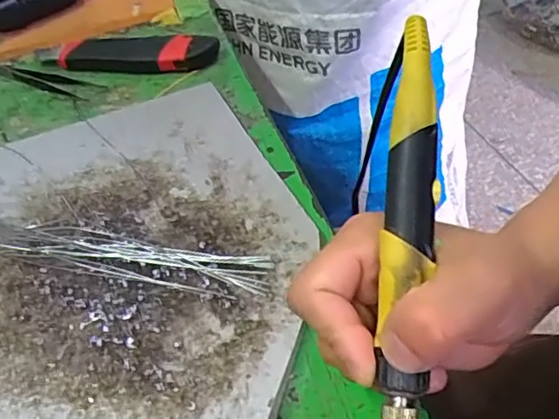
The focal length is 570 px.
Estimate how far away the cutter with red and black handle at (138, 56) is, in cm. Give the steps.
Edge pixels: (58, 59), (219, 51)
True size ≈ 13.9 cm
Size in the image = √((219 − 58)² + (59 − 51)²) = 161 px
Distance = focal length × true size / size in the image = 570 × 13.9 / 161 = 49.2 cm
